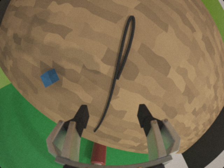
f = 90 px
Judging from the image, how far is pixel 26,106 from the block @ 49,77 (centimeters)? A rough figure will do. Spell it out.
Fifty-seven centimetres.
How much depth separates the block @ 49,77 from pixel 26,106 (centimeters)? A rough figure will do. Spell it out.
Twenty-three centimetres.
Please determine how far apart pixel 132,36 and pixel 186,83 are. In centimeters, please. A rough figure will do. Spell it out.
Twenty-one centimetres.
